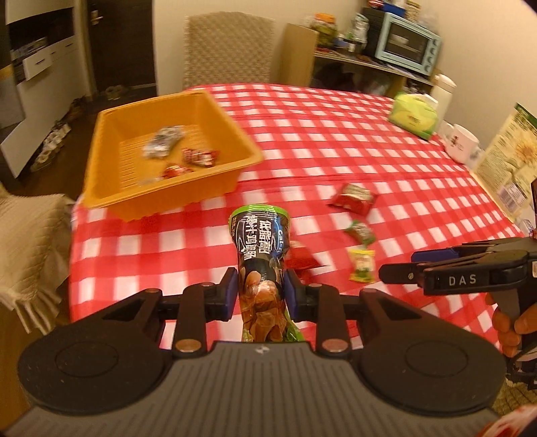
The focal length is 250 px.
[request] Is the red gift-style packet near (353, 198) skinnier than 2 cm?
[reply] No
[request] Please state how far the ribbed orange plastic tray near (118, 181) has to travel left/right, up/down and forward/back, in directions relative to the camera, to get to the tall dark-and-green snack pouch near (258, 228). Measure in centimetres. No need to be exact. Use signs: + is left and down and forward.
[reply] (-22, 6, -17)
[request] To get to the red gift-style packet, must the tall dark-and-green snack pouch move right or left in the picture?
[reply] right
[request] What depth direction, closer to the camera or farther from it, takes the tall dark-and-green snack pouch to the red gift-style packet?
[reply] farther
